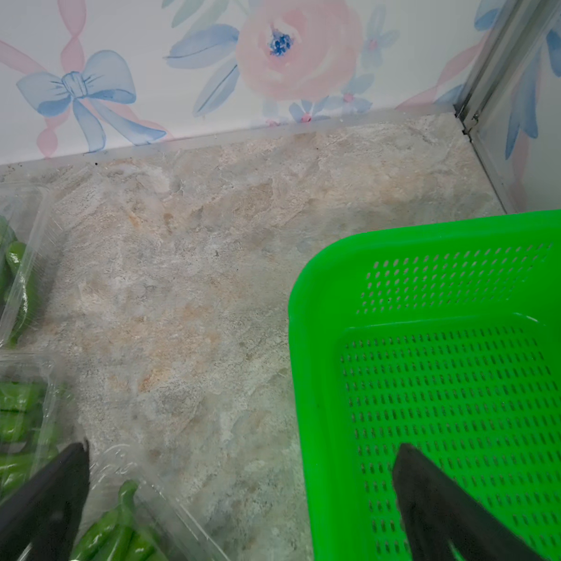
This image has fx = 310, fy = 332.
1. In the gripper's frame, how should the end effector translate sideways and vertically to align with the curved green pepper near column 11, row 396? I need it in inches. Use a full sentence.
The gripper should go 8.0 inches to the left and 4.6 inches down.
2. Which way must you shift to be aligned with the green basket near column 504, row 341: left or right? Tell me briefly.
Right, no doubt.
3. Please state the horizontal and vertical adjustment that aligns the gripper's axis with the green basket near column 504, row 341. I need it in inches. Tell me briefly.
Shift 9.1 inches to the right and 3.3 inches down.
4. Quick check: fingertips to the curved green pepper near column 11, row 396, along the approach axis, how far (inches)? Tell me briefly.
Still 5.4 inches.
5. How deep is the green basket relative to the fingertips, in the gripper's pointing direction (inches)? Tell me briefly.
The green basket: 6.7 inches.
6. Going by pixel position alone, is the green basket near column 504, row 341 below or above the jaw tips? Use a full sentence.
In the photo, the green basket near column 504, row 341 is above the jaw tips.
